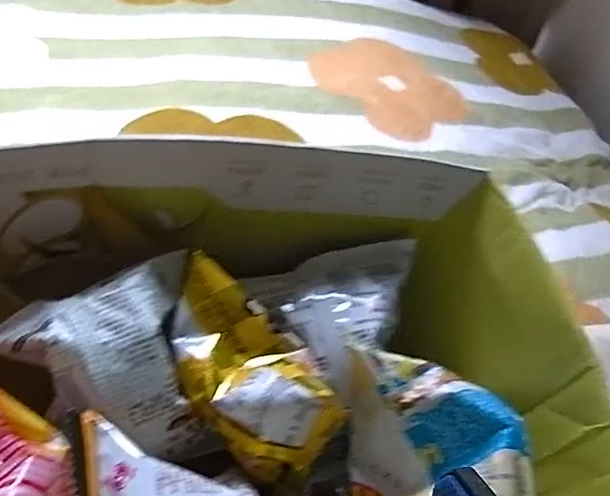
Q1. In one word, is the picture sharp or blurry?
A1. Blurry

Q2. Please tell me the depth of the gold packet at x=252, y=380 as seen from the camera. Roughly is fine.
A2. Approximately 24 centimetres.

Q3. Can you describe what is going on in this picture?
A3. An open container with a green inside holds a jumble of shiny, colorful packets. It sits on a fabric surface with green and white stripes and large flower shapes. Nothing appears to be in the middle of being lifted out.

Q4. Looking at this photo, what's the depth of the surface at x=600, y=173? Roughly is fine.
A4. Approximately 102 centimetres.

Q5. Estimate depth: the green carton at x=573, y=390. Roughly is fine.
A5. Approximately 26 centimetres.

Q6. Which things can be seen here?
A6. There is an open container, a number of shiny wrapped packets and a striped fabric with flowers on it.

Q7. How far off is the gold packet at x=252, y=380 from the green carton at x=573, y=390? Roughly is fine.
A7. Approximately 17 centimetres.

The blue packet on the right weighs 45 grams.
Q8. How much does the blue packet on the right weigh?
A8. The blue packet on the right weighs 45 grams.

